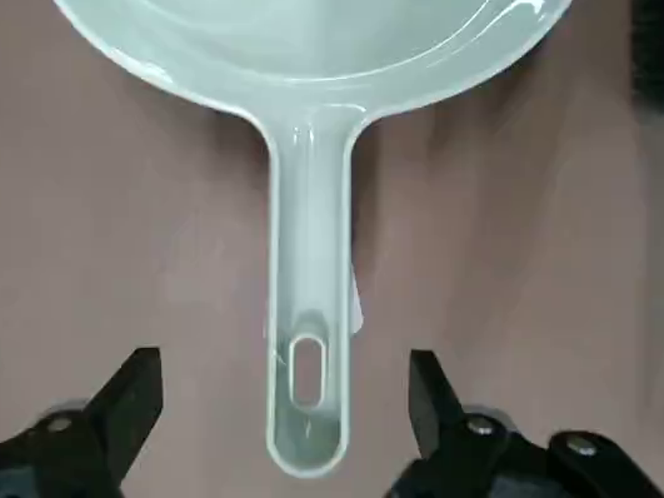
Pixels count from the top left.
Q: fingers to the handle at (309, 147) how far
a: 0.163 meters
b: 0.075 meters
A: b
